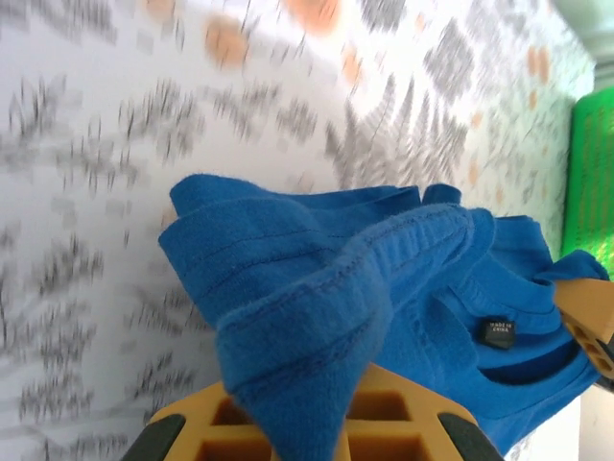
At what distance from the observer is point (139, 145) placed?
0.402 ft

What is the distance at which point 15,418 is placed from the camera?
103 mm

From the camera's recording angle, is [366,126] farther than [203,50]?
Yes

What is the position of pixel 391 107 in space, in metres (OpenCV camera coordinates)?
(0.052, -0.071, 0.218)

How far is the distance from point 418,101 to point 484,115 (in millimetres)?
105

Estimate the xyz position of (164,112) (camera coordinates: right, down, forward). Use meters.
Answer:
(-0.047, -0.040, 0.128)

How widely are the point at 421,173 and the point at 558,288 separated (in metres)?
0.104

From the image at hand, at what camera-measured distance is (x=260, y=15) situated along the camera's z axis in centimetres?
15.3

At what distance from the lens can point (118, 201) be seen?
0.390 feet

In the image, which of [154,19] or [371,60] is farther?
[371,60]

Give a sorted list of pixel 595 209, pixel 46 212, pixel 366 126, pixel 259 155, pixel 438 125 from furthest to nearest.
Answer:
pixel 595 209
pixel 438 125
pixel 366 126
pixel 259 155
pixel 46 212

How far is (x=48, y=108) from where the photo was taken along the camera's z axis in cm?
10.5

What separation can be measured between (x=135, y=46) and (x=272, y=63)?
5.7cm

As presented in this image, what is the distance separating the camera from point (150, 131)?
0.125 meters

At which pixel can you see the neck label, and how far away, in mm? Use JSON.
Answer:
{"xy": [499, 331], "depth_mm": 177}

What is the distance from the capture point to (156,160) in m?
0.127

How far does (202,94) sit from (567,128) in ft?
1.727

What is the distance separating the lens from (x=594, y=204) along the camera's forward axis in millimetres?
454
